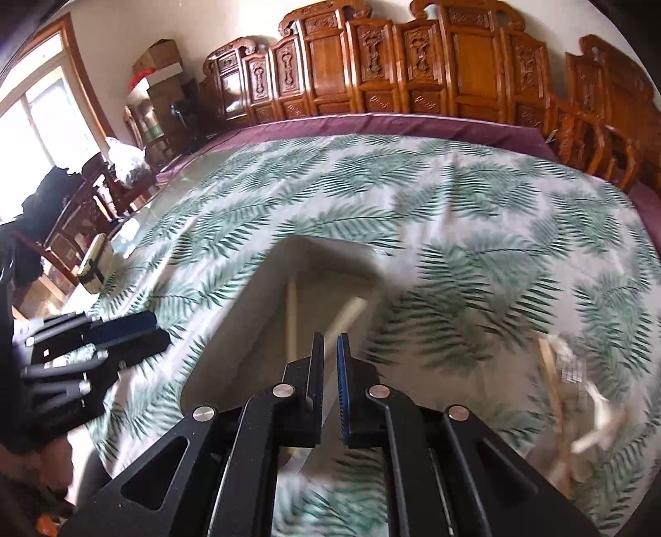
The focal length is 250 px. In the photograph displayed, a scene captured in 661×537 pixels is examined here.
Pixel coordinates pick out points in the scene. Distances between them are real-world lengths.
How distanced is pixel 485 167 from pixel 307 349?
16.71 inches

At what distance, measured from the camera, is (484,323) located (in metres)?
0.209

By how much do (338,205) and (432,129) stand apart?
2.245ft

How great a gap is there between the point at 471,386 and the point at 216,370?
22.8 centimetres

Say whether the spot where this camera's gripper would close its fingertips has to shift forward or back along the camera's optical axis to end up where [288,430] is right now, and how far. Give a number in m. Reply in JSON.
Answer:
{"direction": "back", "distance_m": 0.062}

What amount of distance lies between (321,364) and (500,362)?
18.3 cm

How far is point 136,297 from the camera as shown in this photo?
0.356 meters

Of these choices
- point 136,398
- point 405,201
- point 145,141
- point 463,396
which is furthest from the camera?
point 145,141

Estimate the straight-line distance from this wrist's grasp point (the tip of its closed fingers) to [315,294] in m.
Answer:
0.142

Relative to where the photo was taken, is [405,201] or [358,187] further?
[358,187]

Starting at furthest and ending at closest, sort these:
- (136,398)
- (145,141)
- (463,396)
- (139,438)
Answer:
1. (145,141)
2. (136,398)
3. (139,438)
4. (463,396)

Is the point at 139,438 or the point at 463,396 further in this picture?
the point at 139,438

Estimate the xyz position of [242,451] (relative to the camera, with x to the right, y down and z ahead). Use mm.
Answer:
(-22, 45, 52)

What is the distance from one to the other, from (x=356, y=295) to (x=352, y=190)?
207mm

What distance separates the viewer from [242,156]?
2.076 ft

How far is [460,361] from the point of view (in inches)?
7.65

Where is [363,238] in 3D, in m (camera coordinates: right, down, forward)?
(0.042, -0.050, 0.311)

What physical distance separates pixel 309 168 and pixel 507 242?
38.1 centimetres

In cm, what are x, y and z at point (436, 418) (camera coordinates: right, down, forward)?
(3.5, 4.5, 6.8)

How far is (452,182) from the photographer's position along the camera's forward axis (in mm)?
349

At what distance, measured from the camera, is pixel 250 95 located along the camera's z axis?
47.83 inches

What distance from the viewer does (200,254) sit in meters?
0.378

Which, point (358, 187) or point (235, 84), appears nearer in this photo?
point (358, 187)

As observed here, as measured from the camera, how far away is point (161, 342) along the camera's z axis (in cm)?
13.1

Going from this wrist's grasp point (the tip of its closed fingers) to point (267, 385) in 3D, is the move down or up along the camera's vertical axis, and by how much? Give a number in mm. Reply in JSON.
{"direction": "down", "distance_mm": 63}

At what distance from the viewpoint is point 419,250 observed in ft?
0.927

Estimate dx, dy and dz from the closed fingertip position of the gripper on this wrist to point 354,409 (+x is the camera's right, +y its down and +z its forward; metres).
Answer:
(0.007, 0.006, -0.055)
